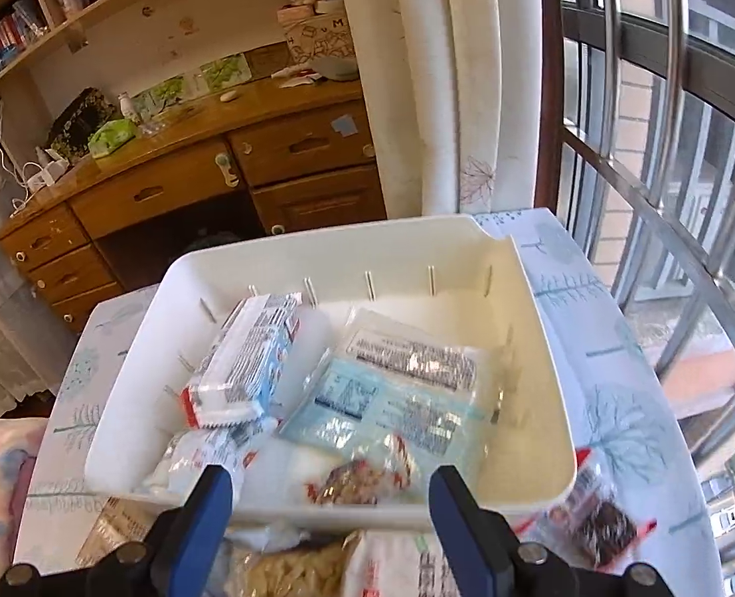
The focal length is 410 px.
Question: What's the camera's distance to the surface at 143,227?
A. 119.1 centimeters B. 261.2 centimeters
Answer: A

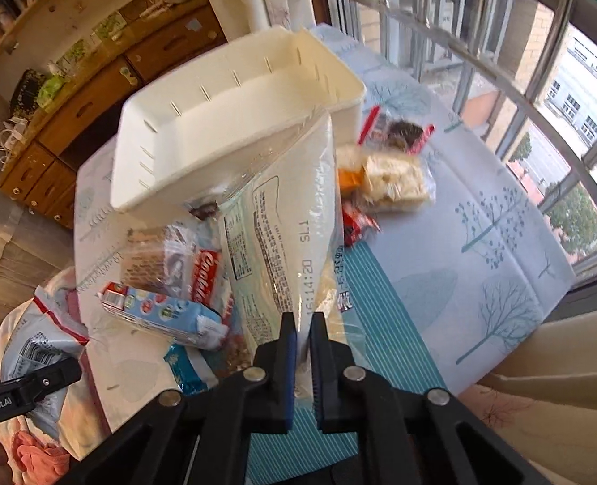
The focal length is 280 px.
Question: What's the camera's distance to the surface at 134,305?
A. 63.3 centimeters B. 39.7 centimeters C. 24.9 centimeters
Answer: C

